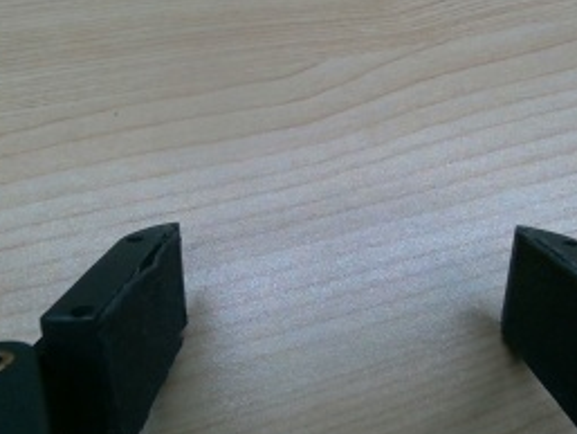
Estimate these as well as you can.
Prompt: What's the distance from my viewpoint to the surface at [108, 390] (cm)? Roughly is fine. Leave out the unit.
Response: 7

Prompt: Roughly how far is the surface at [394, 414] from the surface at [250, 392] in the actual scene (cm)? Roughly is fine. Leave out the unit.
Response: 3

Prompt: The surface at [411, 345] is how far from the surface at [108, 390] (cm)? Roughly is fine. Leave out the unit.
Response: 6

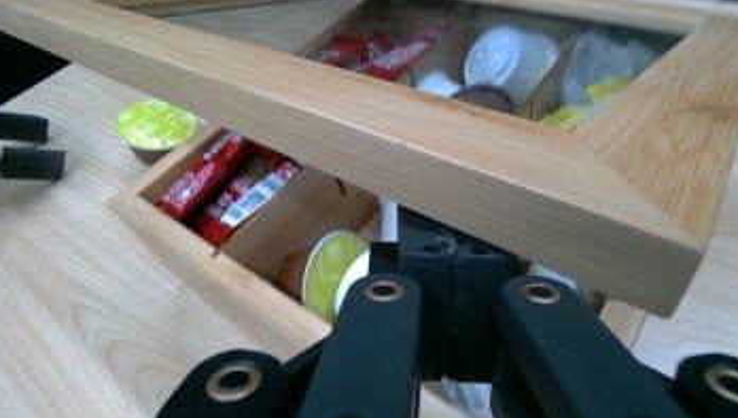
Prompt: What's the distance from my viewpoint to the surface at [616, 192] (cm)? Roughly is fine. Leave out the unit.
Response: 7

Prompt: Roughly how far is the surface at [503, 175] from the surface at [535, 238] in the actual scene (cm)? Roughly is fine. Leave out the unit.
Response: 1

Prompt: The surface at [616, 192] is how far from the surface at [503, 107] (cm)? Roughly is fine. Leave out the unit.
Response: 17

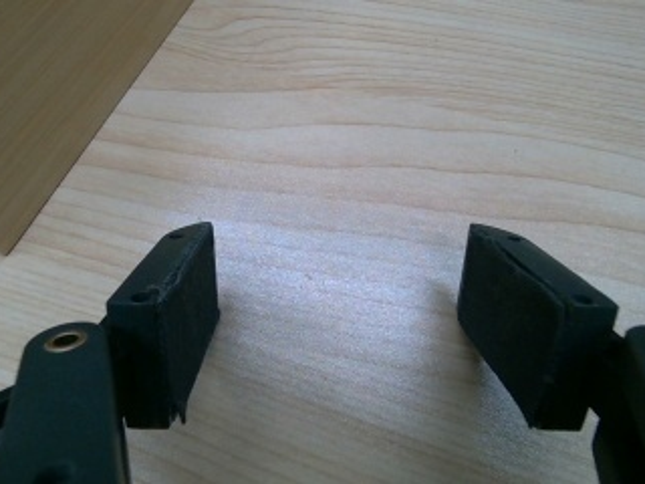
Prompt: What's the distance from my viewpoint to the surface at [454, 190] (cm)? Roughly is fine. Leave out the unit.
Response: 13

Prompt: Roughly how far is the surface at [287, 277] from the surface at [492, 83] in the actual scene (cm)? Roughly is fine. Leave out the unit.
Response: 10

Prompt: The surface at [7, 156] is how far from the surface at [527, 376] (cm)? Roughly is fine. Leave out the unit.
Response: 12

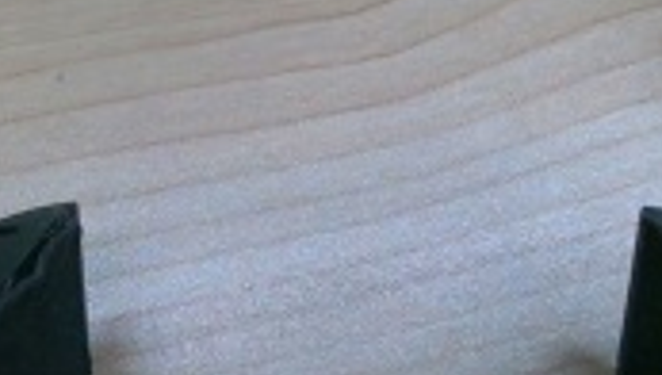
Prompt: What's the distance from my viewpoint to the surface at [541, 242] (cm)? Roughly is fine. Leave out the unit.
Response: 12

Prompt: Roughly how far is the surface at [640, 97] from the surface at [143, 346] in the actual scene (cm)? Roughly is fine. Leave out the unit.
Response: 9

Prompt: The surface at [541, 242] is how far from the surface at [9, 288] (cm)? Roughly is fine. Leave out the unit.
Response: 8

